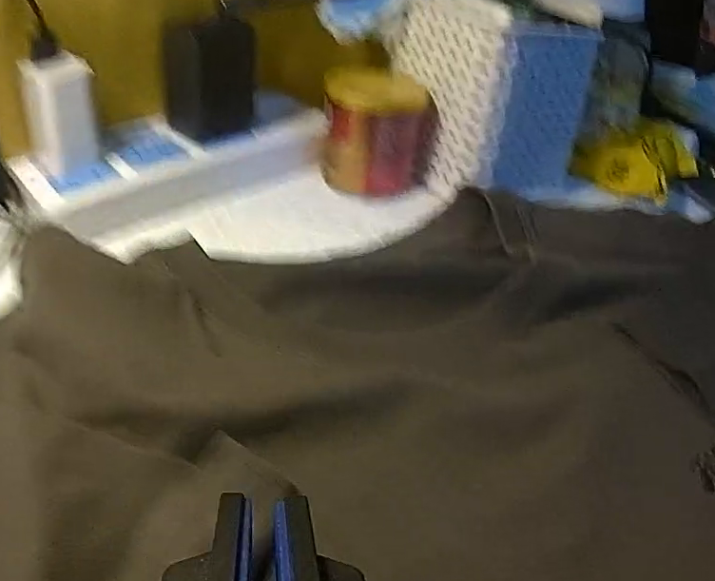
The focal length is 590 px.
Prompt: At what distance from the camera does the point at (428, 513) appear in cm? Number only.
Response: 17.0

Prompt: Measure the straight-line distance from the point at (164, 229) to the point at (224, 377). Report lengths in cm. Number only.
Response: 11.7

Prompt: Which of the point at (224, 377) and the point at (223, 73) is the camera farther from?
Response: point at (223, 73)

Prompt: What's the range from the camera to the point at (164, 229) in cm? Number only.
Response: 27.9

Prompt: Give the depth of the point at (500, 436) relative to the camera. Report lengths in cm. Number only.
Response: 19.7

Prompt: Determine whether the point at (621, 193) is positioned at a distance of less than 20 cm from the camera.
Response: no

Prompt: distance from the point at (500, 436) to the point at (621, 193) in cm? Number only.
Response: 25.2

